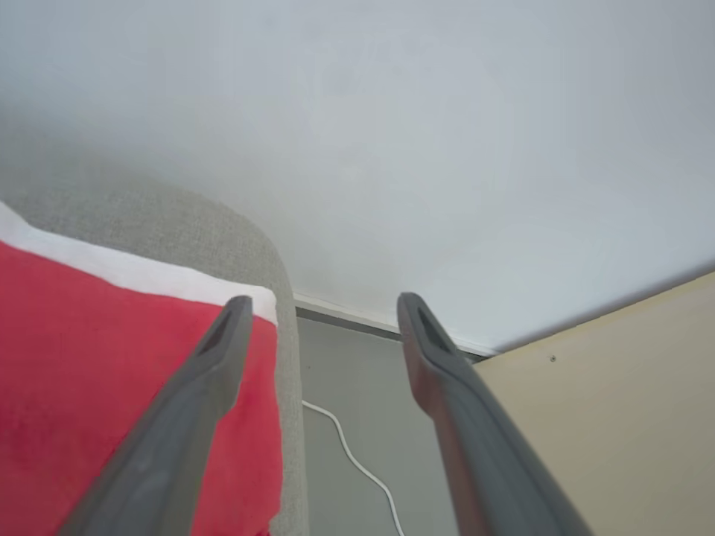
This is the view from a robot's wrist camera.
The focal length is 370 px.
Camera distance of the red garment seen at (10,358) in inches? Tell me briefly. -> 5.4 inches from the camera.
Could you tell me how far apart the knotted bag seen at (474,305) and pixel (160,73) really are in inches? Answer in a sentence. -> I can't tell, because I don't see any knotted bag.
